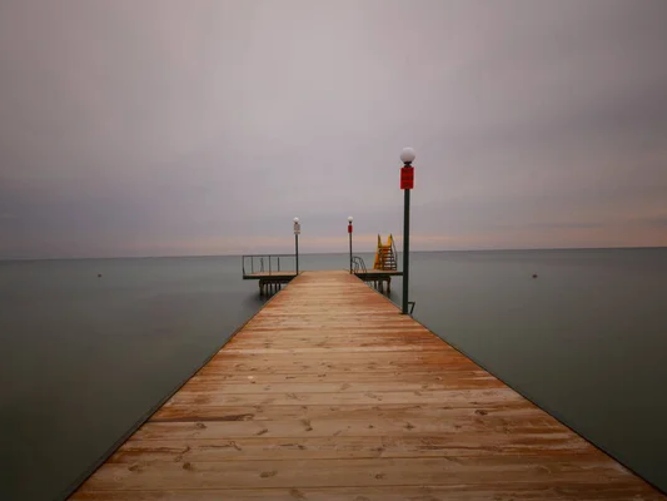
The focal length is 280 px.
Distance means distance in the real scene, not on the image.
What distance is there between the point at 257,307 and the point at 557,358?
19.8 metres

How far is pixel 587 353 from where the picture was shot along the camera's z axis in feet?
43.7

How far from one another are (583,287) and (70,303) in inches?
2189

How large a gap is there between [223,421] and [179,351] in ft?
46.2

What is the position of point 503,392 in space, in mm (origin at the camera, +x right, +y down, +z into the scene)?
(1752, 1484, 2905)

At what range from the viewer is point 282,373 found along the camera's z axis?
339 centimetres

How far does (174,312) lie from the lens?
22772mm

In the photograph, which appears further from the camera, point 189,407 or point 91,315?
point 91,315

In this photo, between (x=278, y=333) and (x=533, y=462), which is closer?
(x=533, y=462)

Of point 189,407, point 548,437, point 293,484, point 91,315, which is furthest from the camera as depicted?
point 91,315

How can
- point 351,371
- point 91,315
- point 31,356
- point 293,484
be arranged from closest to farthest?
point 293,484 → point 351,371 → point 31,356 → point 91,315

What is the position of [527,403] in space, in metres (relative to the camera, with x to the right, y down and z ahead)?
(1.86, 1.49, 2.71)

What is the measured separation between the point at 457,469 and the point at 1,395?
15.4m

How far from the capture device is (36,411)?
28.2ft

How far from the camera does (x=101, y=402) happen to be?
9.18 metres

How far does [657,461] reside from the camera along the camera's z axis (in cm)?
685

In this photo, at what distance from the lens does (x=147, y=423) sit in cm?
237

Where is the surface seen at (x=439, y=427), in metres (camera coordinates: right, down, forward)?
(0.89, 1.51, 2.36)

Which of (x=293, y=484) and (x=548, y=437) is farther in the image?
(x=548, y=437)

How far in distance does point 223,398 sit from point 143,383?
1077 cm

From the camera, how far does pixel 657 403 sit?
29.9 ft

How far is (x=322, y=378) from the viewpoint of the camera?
3.25 m

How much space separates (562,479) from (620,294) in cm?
3628
